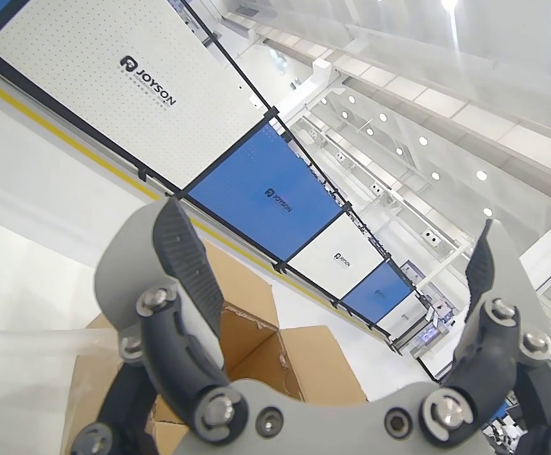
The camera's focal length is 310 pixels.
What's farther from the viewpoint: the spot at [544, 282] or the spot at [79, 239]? the spot at [544, 282]
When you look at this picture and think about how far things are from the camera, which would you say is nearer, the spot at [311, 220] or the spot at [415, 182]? the spot at [311, 220]
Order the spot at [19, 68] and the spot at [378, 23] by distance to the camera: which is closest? the spot at [19, 68]
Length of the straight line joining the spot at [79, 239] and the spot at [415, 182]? 1173 centimetres
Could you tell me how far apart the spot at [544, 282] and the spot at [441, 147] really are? 559 centimetres
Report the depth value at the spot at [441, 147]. 988 centimetres
